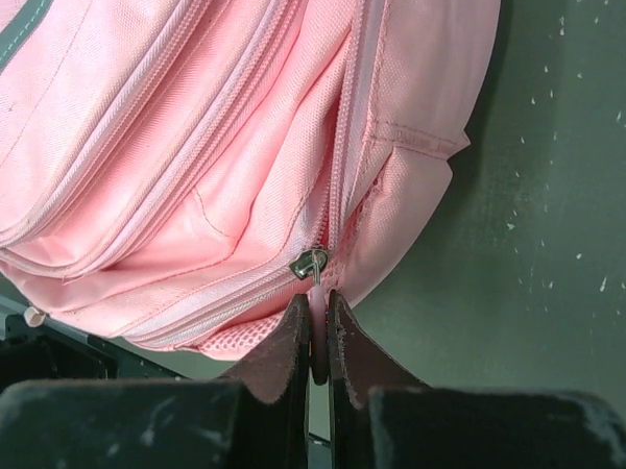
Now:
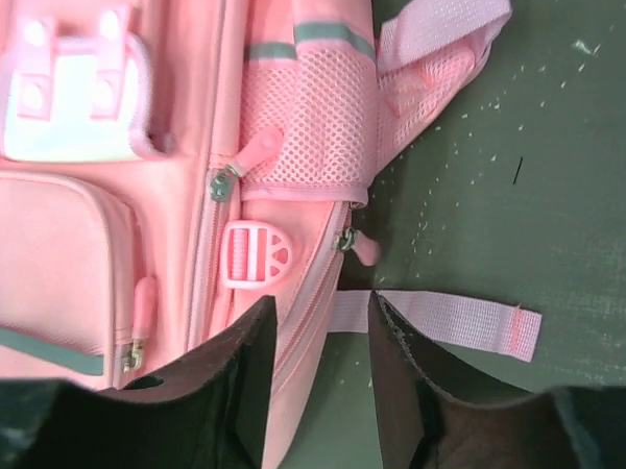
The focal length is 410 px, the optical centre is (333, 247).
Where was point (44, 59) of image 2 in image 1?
out of view
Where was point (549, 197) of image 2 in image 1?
out of view
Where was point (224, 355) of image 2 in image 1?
on the gripper
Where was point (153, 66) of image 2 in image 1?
out of view
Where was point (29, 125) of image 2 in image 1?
out of view
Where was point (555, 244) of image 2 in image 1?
out of view
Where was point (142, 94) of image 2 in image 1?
out of view
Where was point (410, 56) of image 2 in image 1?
out of view
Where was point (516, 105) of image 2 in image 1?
out of view
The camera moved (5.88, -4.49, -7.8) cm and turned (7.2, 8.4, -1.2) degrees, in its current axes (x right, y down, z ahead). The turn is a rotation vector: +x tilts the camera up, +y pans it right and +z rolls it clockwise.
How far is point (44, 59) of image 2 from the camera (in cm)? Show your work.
Match in image 1: out of view, so can't triangulate
Depth by eye ≈ 21.5 cm
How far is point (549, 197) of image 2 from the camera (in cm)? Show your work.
Match in image 1: out of view, so can't triangulate
Depth by eye ≈ 21.3 cm
